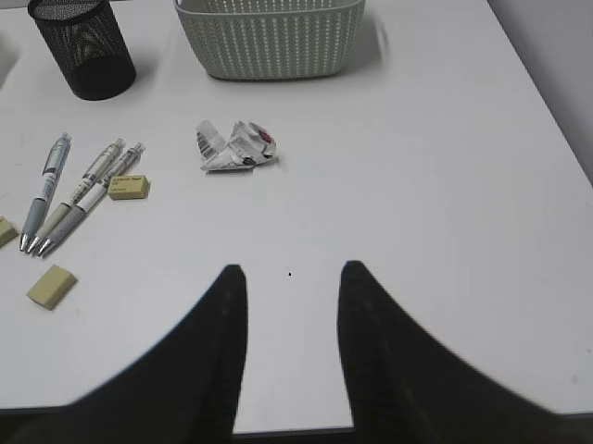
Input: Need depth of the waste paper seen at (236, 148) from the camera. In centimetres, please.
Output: roughly 43.5 centimetres
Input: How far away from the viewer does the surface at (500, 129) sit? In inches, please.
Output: roughly 17.8 inches
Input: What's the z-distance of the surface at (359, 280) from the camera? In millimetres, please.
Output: roughly 106 millimetres
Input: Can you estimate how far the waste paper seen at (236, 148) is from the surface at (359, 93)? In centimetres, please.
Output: roughly 15.6 centimetres
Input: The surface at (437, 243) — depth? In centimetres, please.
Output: roughly 37.8 centimetres
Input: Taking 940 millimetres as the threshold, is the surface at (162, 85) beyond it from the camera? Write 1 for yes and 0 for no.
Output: 0
